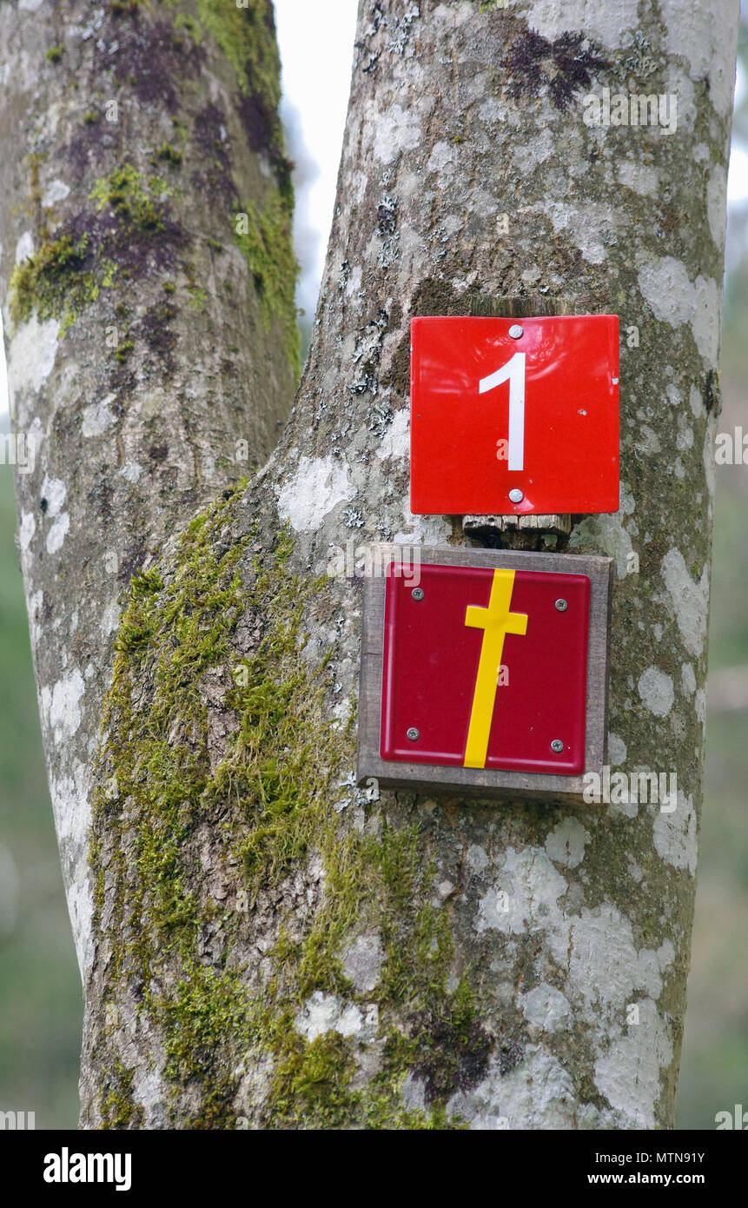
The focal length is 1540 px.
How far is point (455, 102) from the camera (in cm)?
81.2
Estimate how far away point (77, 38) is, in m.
1.019
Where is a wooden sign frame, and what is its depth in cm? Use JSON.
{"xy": [482, 776], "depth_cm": 72.8}
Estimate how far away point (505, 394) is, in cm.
76.8
